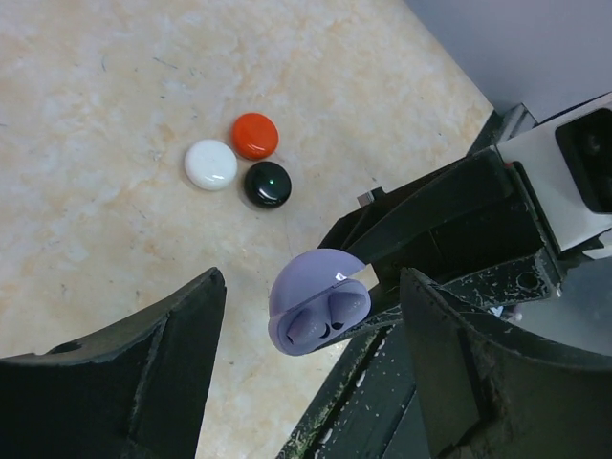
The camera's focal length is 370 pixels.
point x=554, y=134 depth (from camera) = 6 in.
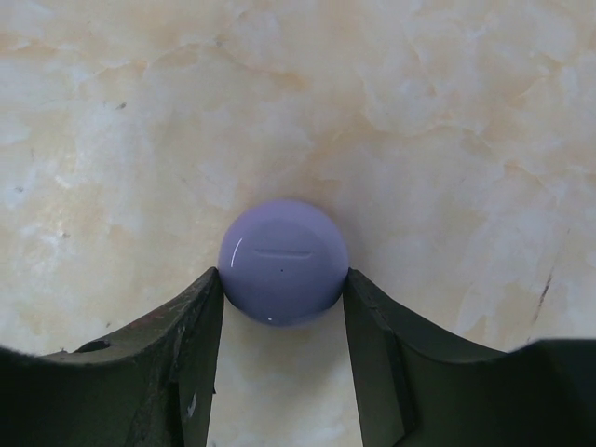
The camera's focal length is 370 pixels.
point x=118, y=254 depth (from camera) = 6 in.
